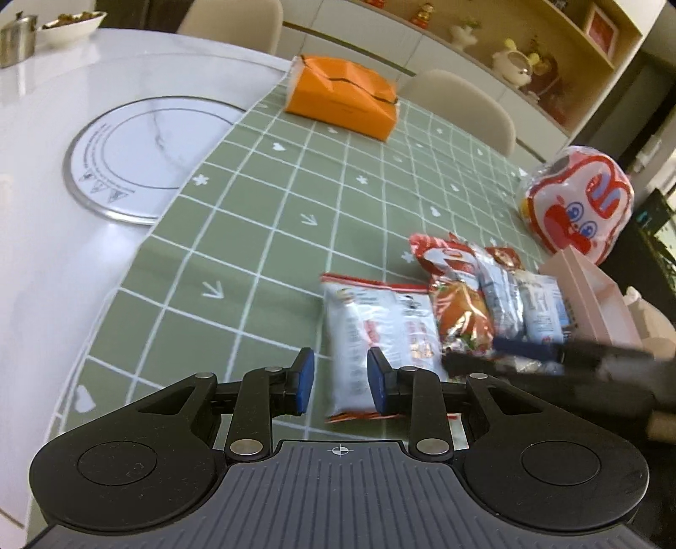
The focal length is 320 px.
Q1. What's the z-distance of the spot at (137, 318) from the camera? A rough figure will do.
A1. I'd estimate 16 cm.

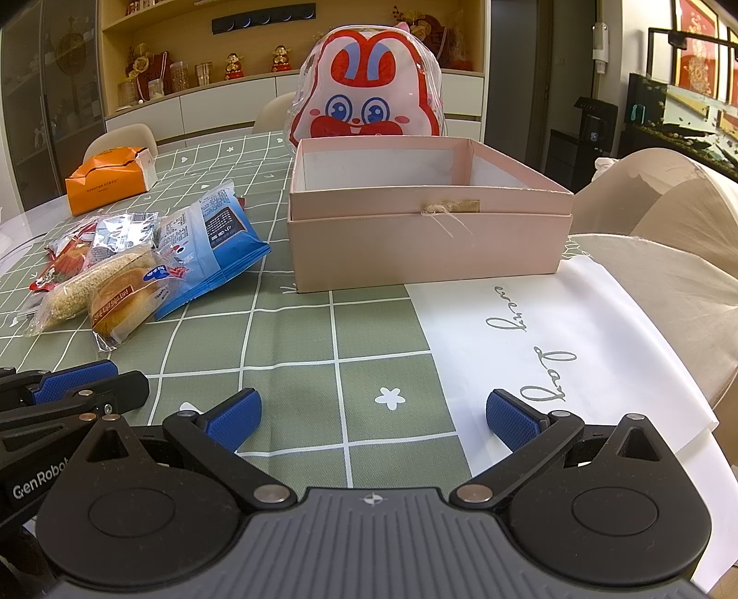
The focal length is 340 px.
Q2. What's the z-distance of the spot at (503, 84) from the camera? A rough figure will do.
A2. I'd estimate 246 cm.

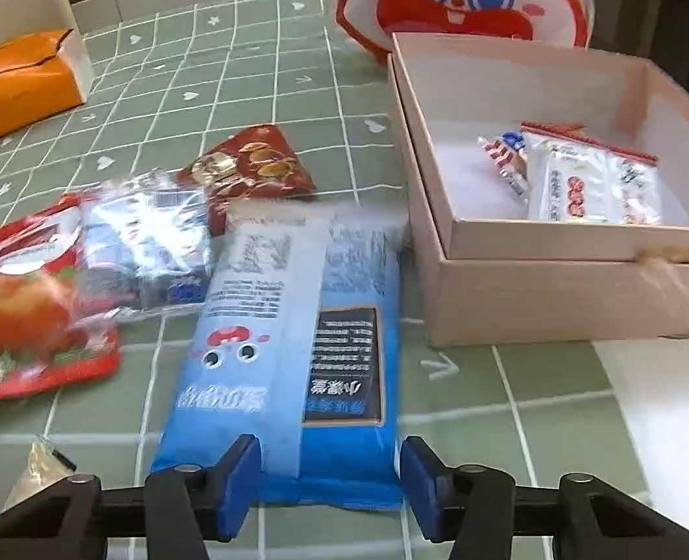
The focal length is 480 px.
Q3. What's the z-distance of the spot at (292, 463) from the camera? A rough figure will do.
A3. I'd estimate 16 cm.

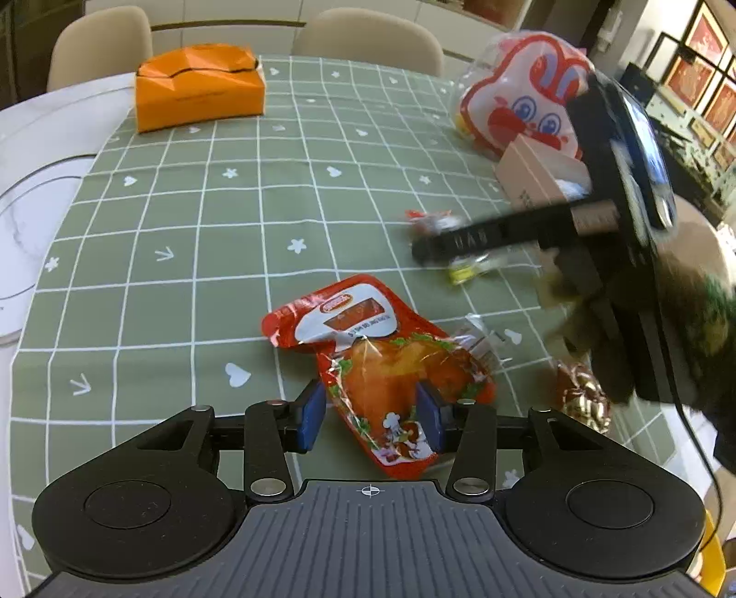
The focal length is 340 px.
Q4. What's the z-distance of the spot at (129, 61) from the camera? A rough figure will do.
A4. I'd estimate 70 cm.

